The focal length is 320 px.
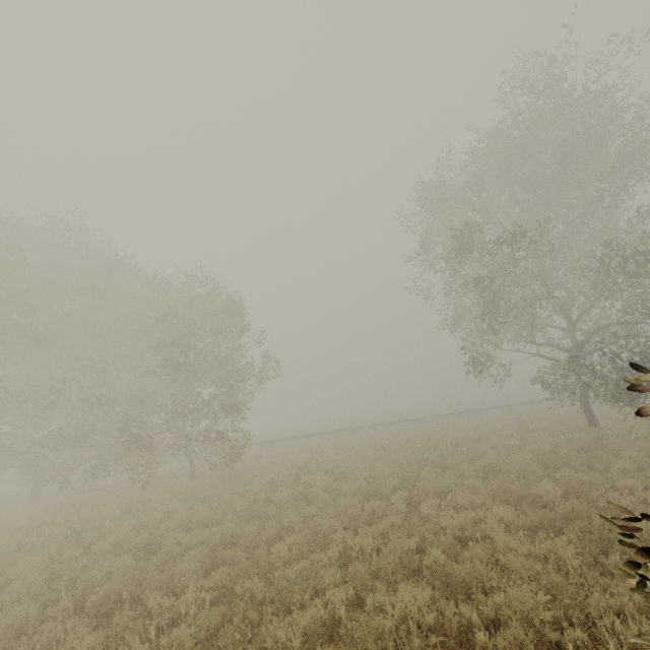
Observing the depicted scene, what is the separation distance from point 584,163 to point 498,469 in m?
13.8

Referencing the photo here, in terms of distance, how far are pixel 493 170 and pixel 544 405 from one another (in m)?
24.7

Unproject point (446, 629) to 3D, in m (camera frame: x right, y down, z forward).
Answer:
(1.77, 4.44, 4.74)

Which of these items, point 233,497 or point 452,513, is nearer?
point 452,513

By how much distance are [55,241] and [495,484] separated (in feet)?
80.6

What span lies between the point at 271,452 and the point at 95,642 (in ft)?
65.4

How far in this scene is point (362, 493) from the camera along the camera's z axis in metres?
10.2

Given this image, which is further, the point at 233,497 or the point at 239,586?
the point at 233,497

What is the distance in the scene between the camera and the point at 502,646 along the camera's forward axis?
3.69 meters

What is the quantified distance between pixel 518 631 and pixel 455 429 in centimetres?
2163

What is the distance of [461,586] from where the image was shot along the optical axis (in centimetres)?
516

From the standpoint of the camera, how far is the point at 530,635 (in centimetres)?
383

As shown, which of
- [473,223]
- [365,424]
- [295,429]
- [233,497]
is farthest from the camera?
[295,429]

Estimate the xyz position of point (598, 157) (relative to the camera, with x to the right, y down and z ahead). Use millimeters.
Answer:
(13001, -7936, 15438)

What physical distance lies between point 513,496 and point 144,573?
8406mm

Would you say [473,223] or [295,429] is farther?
[295,429]

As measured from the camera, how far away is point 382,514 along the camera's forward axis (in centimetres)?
904

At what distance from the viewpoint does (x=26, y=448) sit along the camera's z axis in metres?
16.7

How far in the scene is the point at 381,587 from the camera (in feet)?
17.2

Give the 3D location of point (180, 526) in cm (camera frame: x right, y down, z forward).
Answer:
(-468, 651, 1050)

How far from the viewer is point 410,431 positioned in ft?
92.8

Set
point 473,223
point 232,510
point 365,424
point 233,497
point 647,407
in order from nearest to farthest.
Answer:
point 647,407 → point 232,510 → point 233,497 → point 473,223 → point 365,424

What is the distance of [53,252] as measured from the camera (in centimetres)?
1919
